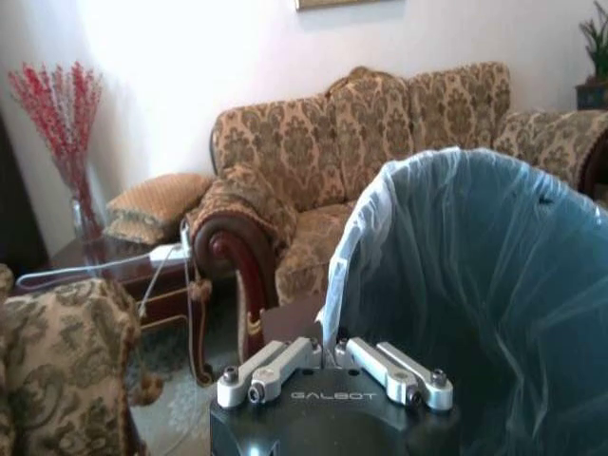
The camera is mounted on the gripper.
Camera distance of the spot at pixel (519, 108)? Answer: 2.57m
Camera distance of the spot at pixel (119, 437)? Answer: 0.74m
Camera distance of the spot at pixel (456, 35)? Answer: 2.34m
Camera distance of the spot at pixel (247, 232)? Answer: 1.33m
